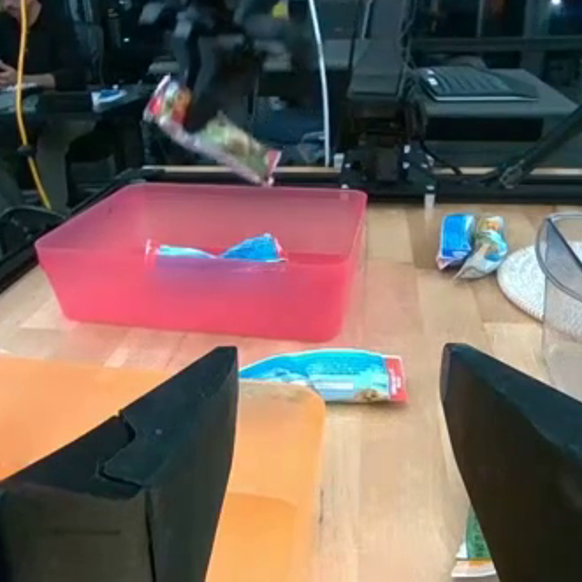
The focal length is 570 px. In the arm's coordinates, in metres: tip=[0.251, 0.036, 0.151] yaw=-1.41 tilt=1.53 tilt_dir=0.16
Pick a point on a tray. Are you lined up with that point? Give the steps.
Tray: pixel (204, 292)
Where the gripper would land if lowered straight down: below the image
Offset right in the image ~ -0.076 m
Offset up in the image ~ 0.309 m
Image right, in the arm's axes = (cos(yaw), sin(yaw)) = (cos(-1.41), sin(-1.41)) = (0.160, -0.987)
Image up, in the arm's axes = (-sin(yaw), cos(yaw)) = (0.987, 0.160)
Move = offset right * image right + offset up * image up = -0.076 * (0.160, -0.987) + 0.309 * (0.987, 0.160) = (0.293, 0.124) m
New position = tip + move = (0.251, 0.036) + (0.293, 0.124) = (0.544, 0.160) m
Distance to move = sqrt(0.293**2 + 0.124**2) = 0.318 m
Lined up (within 0.02 m)? 0.318 >= 0.02, so no
